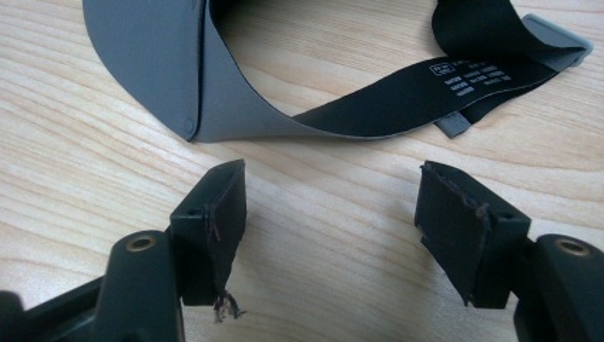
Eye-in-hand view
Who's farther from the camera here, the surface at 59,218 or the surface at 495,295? the surface at 59,218
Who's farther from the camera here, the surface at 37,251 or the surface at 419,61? the surface at 419,61
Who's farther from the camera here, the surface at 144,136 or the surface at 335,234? the surface at 144,136
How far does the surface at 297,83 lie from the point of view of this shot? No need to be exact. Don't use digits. fourteen centimetres
